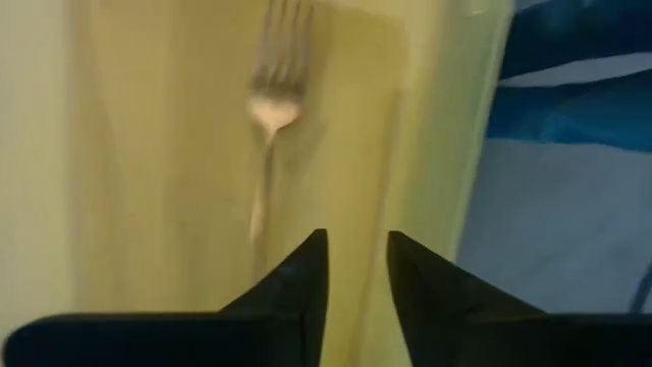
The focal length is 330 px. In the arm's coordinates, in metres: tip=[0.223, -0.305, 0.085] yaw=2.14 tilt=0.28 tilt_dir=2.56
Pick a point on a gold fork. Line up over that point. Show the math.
Gold fork: pixel (279, 82)
Where the gripper would land: (308, 185)
Gap right in the image ≈ -0.016 m
Gap up in the image ≈ 0.057 m
Image right, in the arm's axes = (cos(yaw), sin(yaw)) = (cos(2.14), sin(2.14)) = (-0.539, 0.842)
Image up, in the arm's axes = (-sin(yaw), cos(yaw)) = (-0.842, -0.539)
Move = gap right × image right + gap up × image up = -0.016 × (-0.539, 0.842) + 0.057 × (-0.842, -0.539) = (-0.039, -0.044) m
New position = tip + move = (0.223, -0.305) + (-0.039, -0.044) = (0.184, -0.349) m
Length of the move = √((-0.039)² + (-0.044)²) = 0.059 m
Lined up already (within 0.02 m)? 0.059 ≥ 0.02, so no
